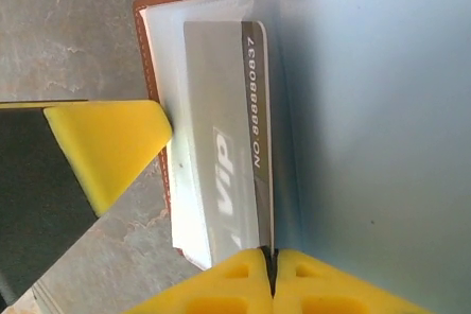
Input: Please check if the fingers are aligned to the grey credit card at <227, 76> within 20mm. Yes or no?
Output: No.
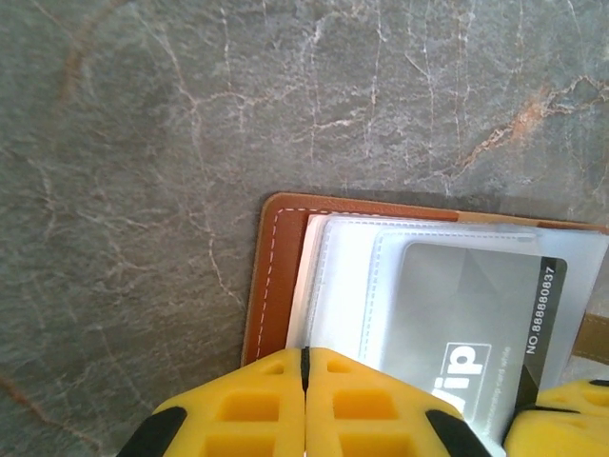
Input: Please check if the fingers are aligned to the grey credit card at <474, 309> within 30mm. Yes or no?
Output: No.
